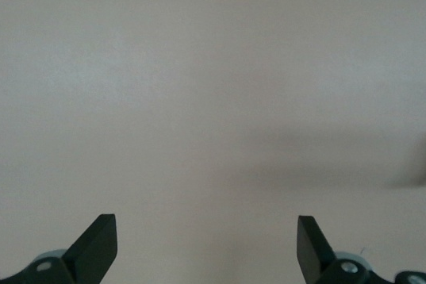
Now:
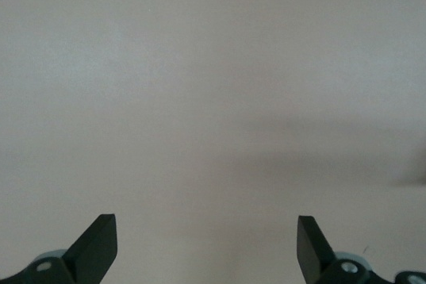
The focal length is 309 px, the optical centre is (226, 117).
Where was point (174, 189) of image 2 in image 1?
[174, 192]
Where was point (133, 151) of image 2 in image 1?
[134, 154]
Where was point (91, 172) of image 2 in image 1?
[92, 175]
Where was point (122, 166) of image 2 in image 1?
[123, 169]
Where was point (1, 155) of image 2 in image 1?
[5, 159]
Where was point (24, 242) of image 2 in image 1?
[26, 245]
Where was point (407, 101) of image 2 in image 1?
[400, 104]
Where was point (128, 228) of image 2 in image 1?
[128, 230]
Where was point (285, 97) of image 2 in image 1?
[281, 101]
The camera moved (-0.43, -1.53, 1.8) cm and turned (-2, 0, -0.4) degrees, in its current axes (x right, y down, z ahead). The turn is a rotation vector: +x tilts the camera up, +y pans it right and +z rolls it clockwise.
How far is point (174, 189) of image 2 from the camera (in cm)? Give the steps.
Same point in image 1: (174, 192)
Lens distortion: small
Corrected for the turn = (174, 192) rotated by (2, 0, 0.4) degrees = (174, 180)
Parallax in y = 180 - 189 = -9 px, too small to triangulate
Depth by eye ~ 62.5 cm
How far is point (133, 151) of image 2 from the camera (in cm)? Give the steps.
Same point in image 1: (134, 154)
Lens distortion: small
Corrected for the turn = (134, 154) rotated by (2, 0, 0.4) degrees = (134, 142)
Parallax in y = 142 - 151 = -9 px, too small to triangulate
Depth by eye ~ 61.2 cm
